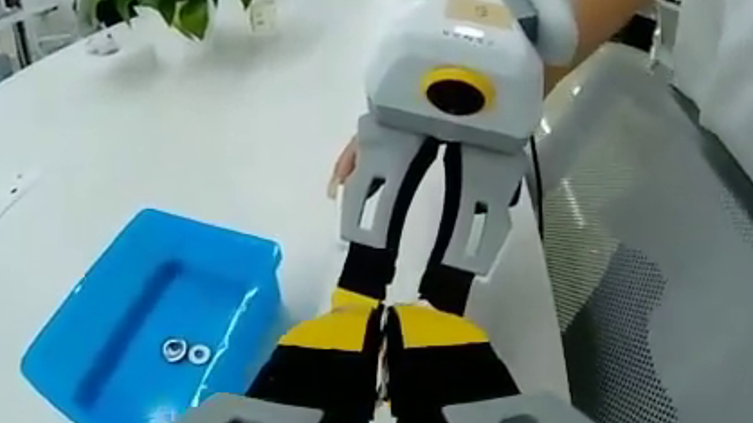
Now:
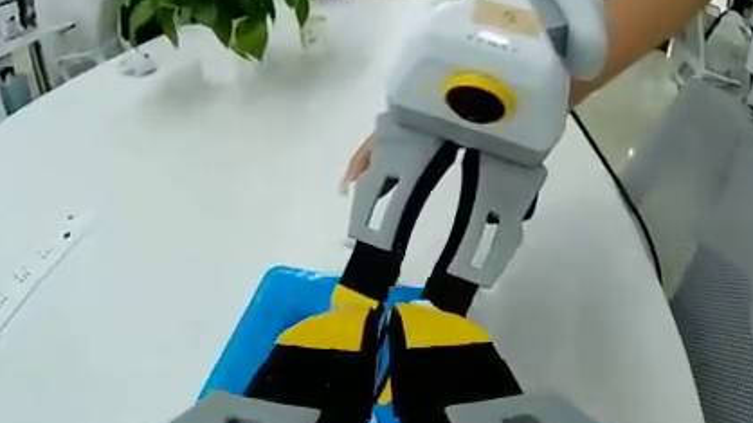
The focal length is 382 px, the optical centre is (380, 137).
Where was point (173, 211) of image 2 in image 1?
[100, 171]
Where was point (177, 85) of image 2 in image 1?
[134, 64]
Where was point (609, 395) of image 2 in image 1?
hidden
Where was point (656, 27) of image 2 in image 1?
moved
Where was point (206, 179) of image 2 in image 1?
[133, 145]
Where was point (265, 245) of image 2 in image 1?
[164, 201]
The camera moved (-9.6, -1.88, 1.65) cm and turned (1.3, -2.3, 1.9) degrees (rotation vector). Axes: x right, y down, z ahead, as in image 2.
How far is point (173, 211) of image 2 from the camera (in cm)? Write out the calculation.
Same point in image 1: (100, 171)
Lens distortion: too large to triangulate
Depth by eye ~ 35.5 cm
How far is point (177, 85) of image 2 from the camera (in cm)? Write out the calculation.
Same point in image 1: (134, 64)
Lens distortion: too large to triangulate
Depth by eye ~ 69.1 cm
